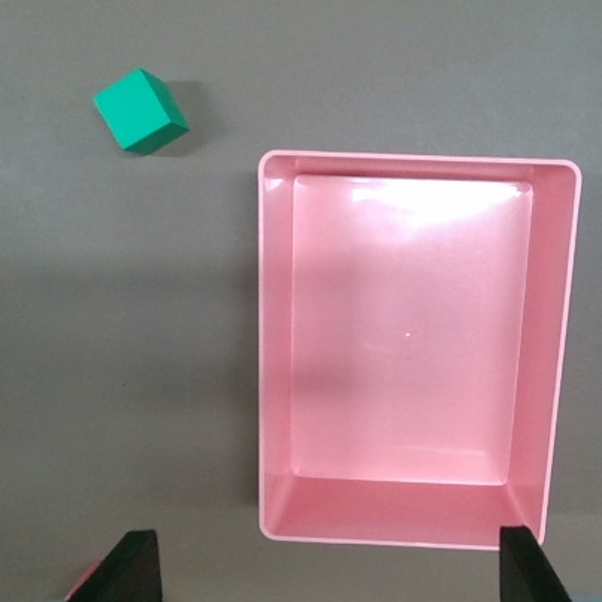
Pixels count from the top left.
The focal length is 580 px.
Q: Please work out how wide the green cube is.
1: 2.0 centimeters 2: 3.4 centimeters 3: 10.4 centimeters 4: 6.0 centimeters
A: 4: 6.0 centimeters
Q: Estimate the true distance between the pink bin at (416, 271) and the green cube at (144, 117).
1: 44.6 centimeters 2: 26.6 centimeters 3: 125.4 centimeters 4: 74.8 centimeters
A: 2: 26.6 centimeters
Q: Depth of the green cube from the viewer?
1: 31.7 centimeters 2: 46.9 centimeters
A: 2: 46.9 centimeters
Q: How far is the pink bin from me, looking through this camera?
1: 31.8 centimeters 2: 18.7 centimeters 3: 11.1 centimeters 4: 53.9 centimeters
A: 4: 53.9 centimeters
